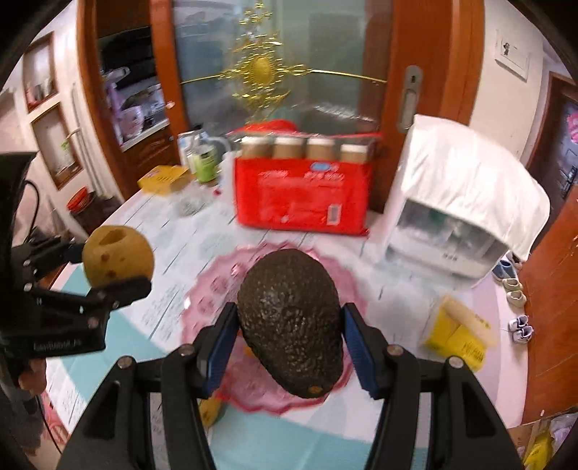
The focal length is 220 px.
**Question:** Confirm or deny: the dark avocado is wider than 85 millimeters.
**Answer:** No

